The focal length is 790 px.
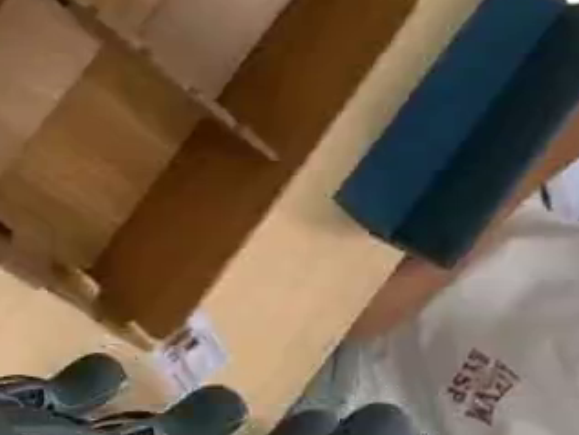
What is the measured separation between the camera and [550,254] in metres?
0.953

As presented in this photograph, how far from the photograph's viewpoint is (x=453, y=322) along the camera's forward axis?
968mm

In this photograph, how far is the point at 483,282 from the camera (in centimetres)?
97.0

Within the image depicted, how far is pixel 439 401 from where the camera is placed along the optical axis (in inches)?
37.01

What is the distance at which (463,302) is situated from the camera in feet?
3.191

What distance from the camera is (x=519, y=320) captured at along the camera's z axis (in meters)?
0.941
